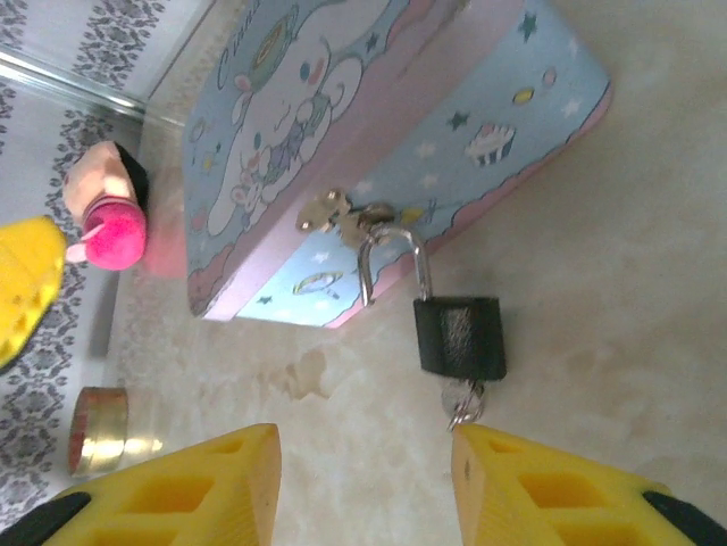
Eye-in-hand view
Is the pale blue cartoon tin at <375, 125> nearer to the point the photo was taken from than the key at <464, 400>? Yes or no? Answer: yes
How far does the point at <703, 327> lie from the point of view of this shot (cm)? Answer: 11.7 centimeters
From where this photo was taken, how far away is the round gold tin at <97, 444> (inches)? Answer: 18.9 inches
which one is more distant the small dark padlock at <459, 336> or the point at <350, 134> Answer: the small dark padlock at <459, 336>
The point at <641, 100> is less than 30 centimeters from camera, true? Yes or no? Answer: yes
